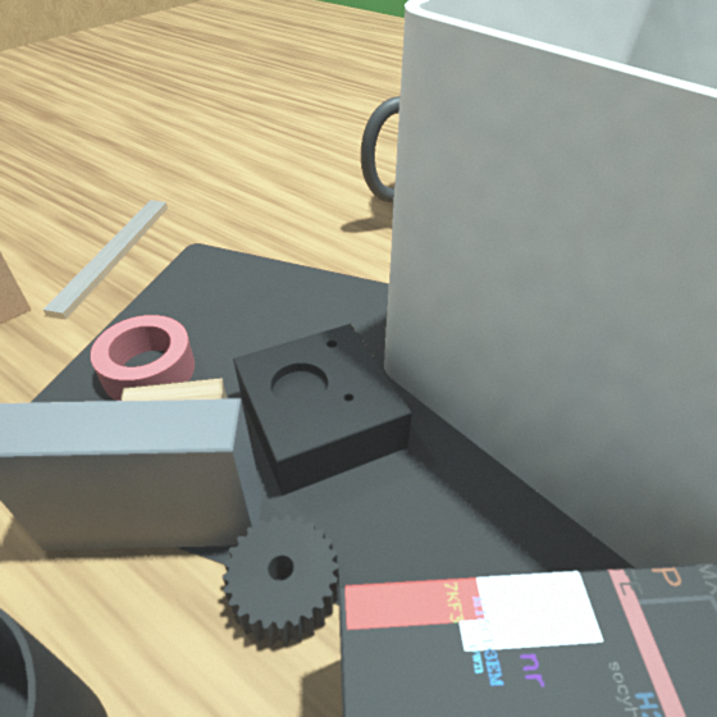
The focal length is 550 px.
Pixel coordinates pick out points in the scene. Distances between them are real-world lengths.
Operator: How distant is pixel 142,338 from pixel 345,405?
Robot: About 5 inches
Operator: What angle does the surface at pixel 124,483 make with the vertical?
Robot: About 0 degrees
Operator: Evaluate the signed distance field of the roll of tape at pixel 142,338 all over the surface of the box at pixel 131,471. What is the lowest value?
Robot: About 2 inches
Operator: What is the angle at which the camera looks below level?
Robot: About 45 degrees
